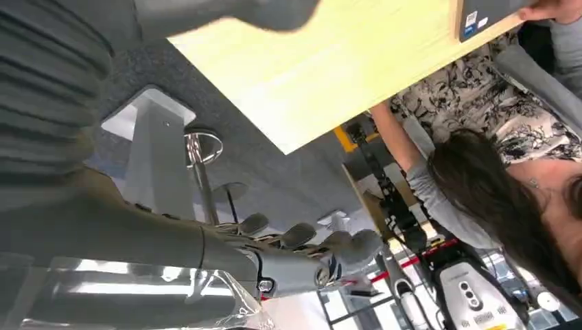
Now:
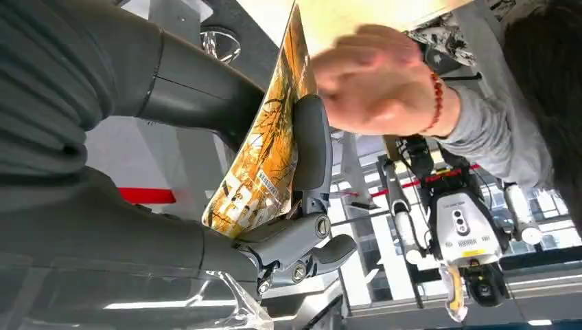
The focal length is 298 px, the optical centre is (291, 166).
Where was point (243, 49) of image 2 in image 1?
[226, 148]
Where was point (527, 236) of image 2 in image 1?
[544, 302]
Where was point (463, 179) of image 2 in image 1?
[460, 249]
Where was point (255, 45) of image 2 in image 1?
[238, 143]
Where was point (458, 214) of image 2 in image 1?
[465, 287]
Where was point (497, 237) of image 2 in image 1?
[514, 307]
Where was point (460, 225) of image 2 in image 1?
[471, 299]
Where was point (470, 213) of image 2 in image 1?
[477, 283]
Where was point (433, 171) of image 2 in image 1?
[428, 243]
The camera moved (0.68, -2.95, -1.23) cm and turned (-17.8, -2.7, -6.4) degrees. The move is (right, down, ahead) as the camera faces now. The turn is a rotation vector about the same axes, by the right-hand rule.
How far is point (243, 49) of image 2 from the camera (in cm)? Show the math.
Same point in image 1: (226, 148)
Lens distortion: small
Corrected for the turn = (226, 148) rotated by (17.8, 2.7, 6.4) degrees = (244, 44)
Disparity in y = 44 - 49 = -5 px, too small to triangulate
Estimated depth ~ 163.5 cm
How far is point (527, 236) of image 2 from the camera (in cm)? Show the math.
Same point in image 1: (544, 302)
Lens distortion: small
Corrected for the turn = (544, 302) rotated by (17.8, 2.7, 6.4) degrees = (531, 230)
Disparity in y = 230 - 236 = -6 px, too small to triangulate
Estimated depth ~ 146.6 cm
